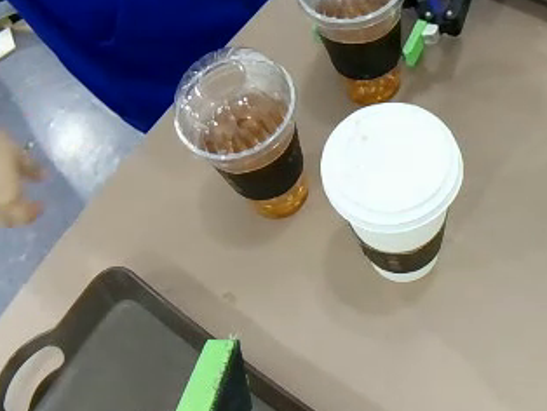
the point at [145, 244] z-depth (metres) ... 0.60
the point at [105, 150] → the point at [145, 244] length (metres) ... 1.26
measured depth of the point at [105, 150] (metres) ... 1.79
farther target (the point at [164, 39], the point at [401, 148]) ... point at [164, 39]
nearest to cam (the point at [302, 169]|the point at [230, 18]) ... point at [302, 169]
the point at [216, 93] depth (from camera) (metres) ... 0.46
